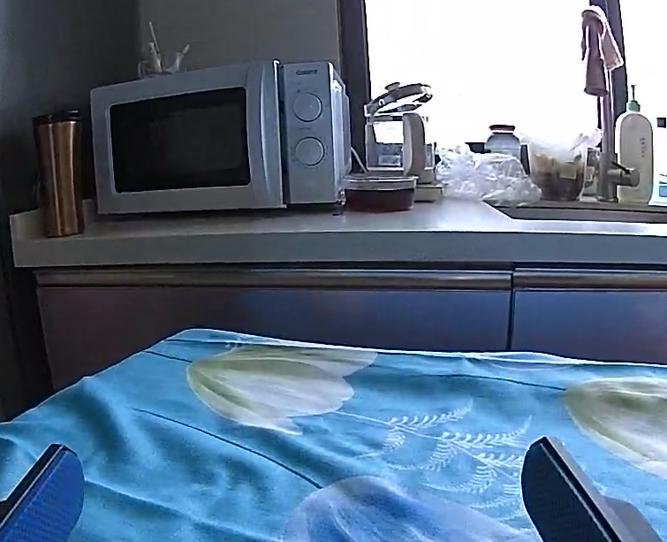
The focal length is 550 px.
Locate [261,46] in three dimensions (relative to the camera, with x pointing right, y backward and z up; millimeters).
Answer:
(-163, -1195, 527)

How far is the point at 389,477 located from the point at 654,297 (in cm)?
54.2

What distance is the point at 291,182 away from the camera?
35.06 inches

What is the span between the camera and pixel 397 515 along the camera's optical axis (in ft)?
0.877

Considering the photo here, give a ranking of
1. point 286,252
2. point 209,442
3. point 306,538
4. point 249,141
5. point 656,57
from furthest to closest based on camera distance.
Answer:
1. point 656,57
2. point 249,141
3. point 286,252
4. point 209,442
5. point 306,538

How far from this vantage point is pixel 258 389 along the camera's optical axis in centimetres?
42.5

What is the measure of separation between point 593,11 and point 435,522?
99.4 cm

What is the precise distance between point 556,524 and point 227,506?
226 millimetres

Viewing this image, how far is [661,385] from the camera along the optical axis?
0.360m

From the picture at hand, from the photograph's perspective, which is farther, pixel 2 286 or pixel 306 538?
pixel 2 286

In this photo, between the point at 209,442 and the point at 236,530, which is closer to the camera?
the point at 236,530

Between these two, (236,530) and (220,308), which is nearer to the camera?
(236,530)

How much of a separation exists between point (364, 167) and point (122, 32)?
653 millimetres

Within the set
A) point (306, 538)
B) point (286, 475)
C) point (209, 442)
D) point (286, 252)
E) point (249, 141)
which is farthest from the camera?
point (249, 141)

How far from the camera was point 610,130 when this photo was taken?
107.2cm

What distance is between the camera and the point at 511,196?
105.9 centimetres

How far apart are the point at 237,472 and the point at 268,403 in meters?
0.095

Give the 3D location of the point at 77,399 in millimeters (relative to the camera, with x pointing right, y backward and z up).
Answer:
(-202, -390, -100)

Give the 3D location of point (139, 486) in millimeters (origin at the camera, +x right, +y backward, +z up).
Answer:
(-113, -288, -126)

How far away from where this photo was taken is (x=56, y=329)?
78.7cm

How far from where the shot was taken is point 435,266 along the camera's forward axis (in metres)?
0.694

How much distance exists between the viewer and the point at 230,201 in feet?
2.900
